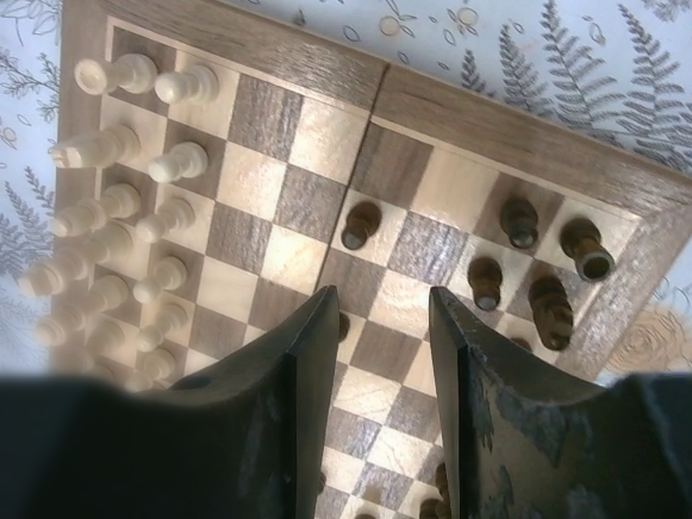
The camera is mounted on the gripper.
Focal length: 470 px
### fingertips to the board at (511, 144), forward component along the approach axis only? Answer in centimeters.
7.0 cm

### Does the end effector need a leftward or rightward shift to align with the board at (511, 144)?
right

